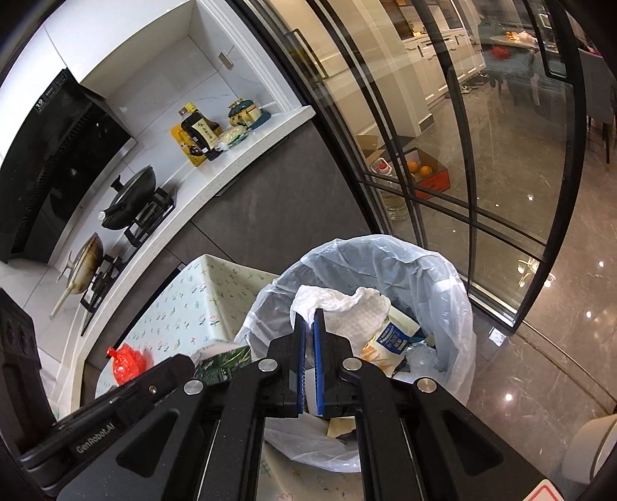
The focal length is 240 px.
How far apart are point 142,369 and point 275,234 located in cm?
61.4

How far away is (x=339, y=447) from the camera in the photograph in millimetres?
182

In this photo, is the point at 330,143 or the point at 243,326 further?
the point at 330,143

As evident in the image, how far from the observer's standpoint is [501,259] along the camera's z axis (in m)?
0.542

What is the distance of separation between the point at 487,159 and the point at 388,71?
293 mm

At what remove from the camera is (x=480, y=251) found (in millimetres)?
612

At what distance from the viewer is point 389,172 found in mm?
742

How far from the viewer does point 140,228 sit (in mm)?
815

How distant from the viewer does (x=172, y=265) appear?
2.256ft

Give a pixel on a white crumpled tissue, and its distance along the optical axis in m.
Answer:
(347, 305), 0.134 m

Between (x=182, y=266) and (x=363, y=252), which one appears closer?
(x=363, y=252)

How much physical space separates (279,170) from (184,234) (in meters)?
0.364

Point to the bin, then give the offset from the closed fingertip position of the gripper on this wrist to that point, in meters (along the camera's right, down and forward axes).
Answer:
[424,266], offset (0.108, -0.030, 0.080)

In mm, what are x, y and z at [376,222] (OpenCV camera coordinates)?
(301, -167, 1056)

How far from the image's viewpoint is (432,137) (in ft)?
1.531

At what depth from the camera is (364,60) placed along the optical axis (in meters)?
0.411

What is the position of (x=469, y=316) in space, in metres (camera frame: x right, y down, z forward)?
(0.127, 0.046, 0.156)

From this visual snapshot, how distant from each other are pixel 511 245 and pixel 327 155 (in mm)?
656

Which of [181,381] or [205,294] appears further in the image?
[205,294]
